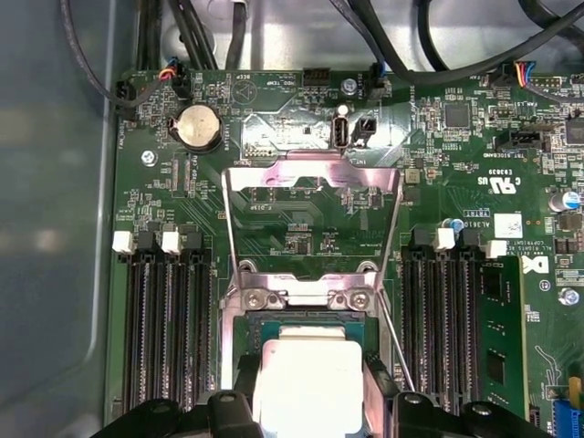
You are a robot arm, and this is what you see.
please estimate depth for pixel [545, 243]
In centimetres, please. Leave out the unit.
16.7
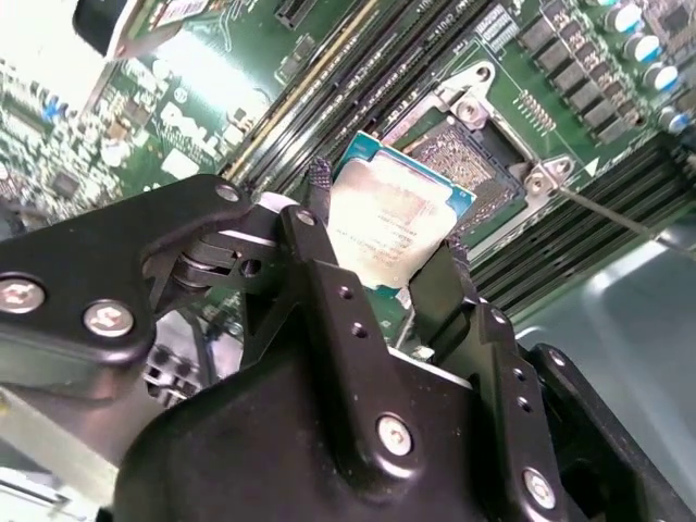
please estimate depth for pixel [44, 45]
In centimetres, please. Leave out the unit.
15.7
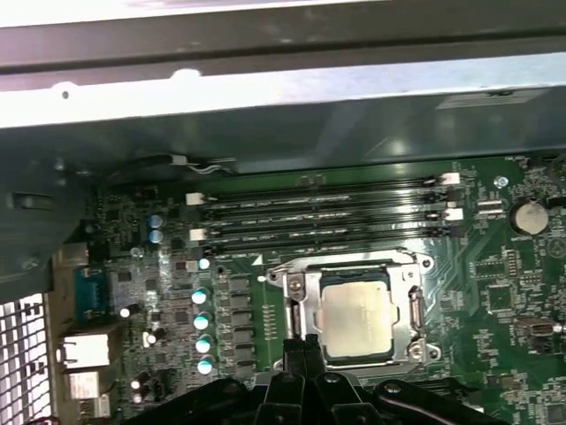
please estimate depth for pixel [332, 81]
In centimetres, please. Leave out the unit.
6.7
